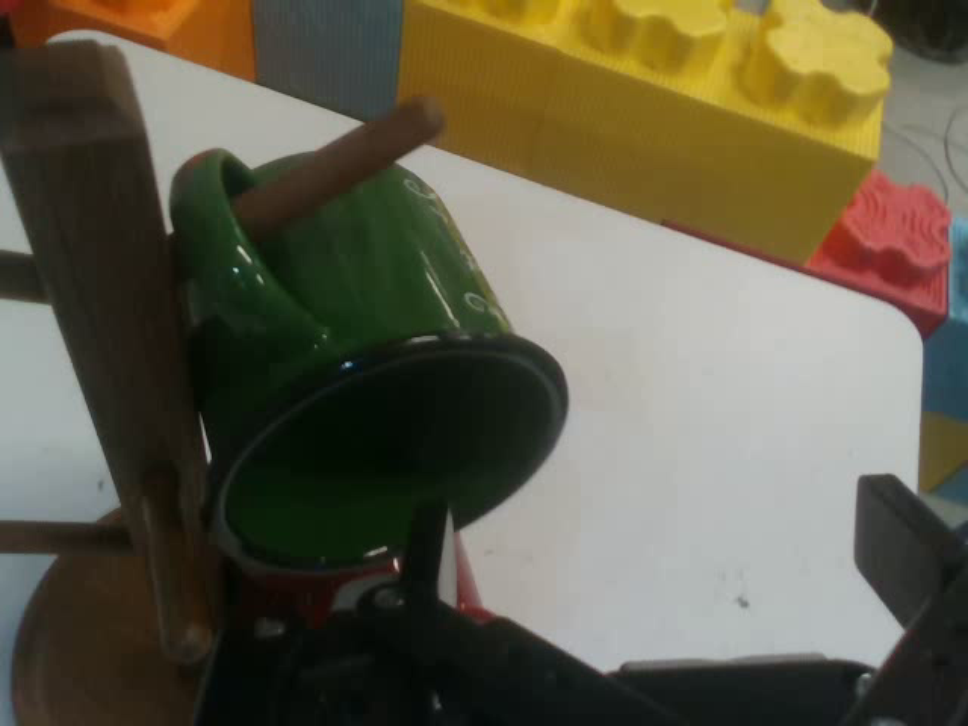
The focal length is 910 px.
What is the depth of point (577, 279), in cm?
55.1
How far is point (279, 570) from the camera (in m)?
0.228
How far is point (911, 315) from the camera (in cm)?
93.6
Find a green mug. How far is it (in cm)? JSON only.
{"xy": [398, 419], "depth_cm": 25.8}
